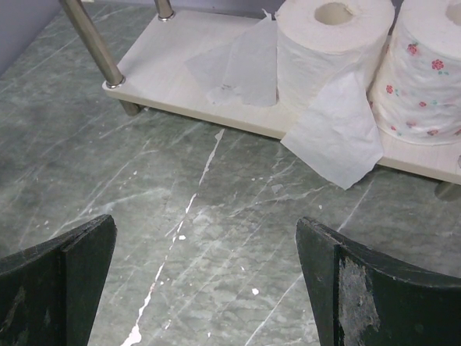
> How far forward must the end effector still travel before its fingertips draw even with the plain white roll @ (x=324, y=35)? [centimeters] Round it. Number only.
21
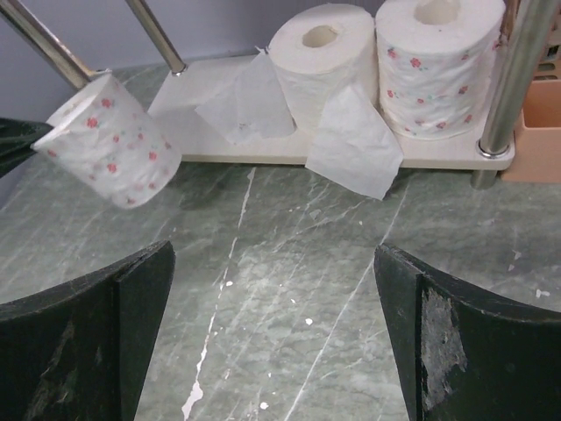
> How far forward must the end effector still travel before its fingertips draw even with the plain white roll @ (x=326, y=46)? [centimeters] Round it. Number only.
26
